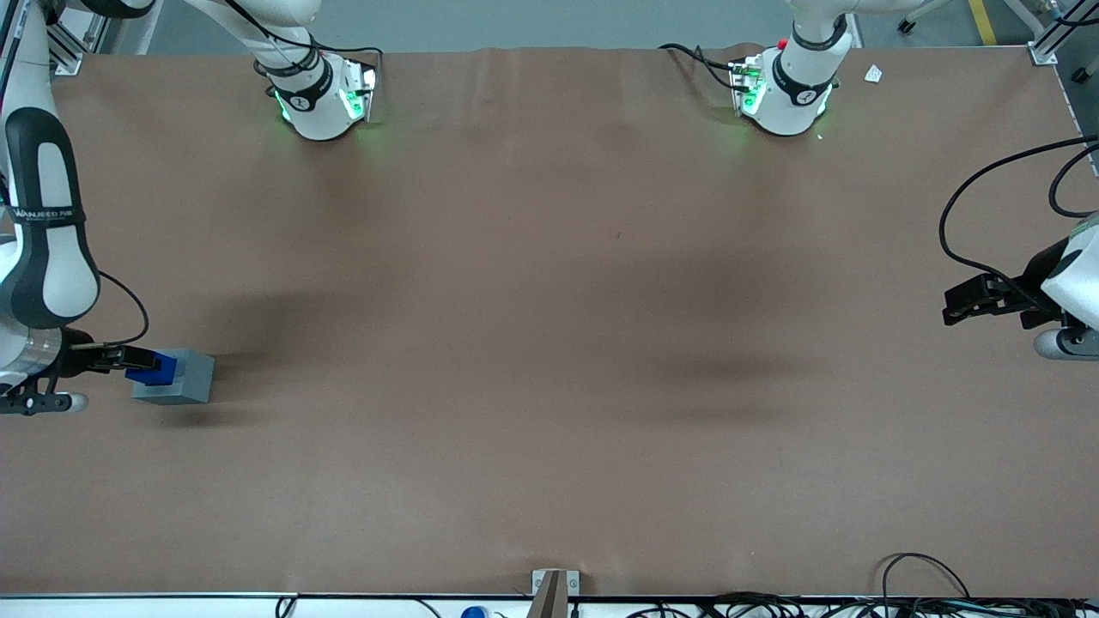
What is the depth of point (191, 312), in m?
1.155
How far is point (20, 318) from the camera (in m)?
0.665
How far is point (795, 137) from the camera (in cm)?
126.6
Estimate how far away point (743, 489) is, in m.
1.011
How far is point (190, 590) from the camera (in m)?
0.974
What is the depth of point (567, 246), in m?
1.190
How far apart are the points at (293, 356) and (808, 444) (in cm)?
99.7
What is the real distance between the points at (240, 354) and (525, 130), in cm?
76.6
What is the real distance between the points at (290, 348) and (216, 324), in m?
0.167
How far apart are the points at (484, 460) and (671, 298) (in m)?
0.485
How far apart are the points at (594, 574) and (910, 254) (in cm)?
89.8
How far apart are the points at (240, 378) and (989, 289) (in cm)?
118.9
